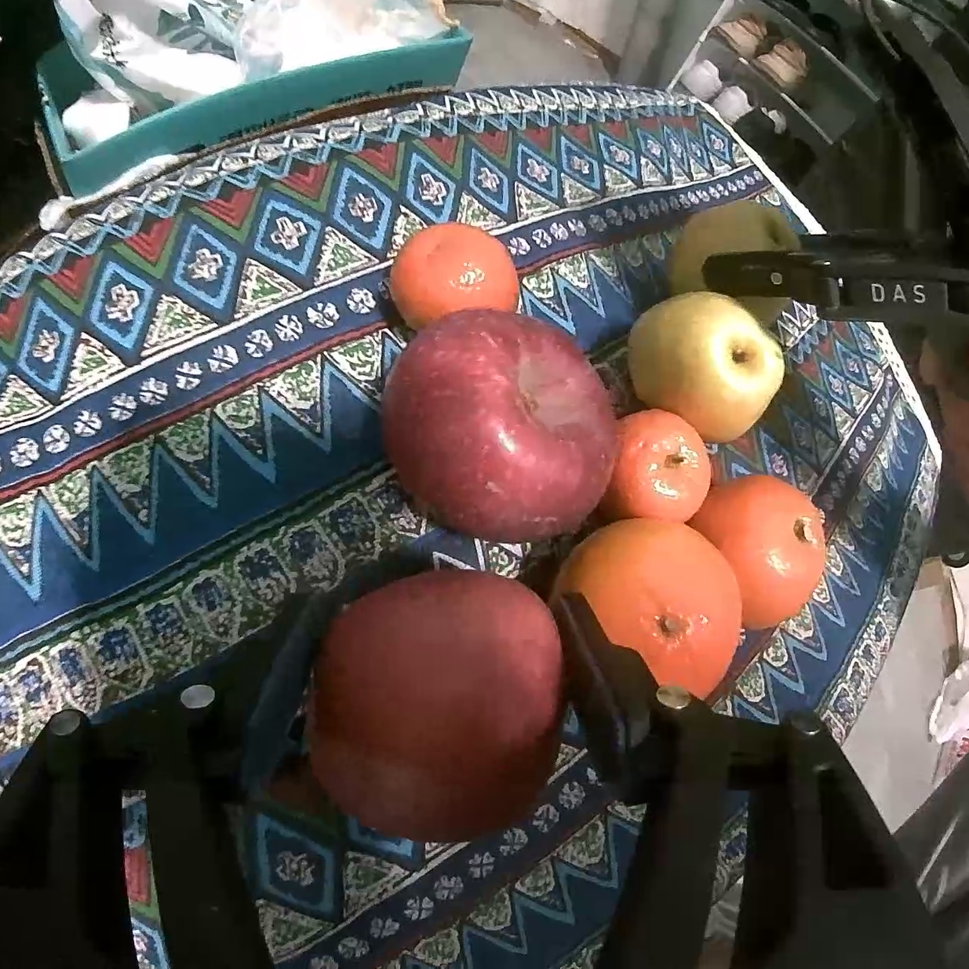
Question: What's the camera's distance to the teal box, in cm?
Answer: Around 24.1 centimeters.

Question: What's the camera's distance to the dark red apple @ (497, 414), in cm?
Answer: Around 11.8 centimeters.

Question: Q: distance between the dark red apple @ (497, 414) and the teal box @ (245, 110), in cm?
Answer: I'd say 30.4 centimeters.

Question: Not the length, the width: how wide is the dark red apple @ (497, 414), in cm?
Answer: It measures about 6.8 centimeters.

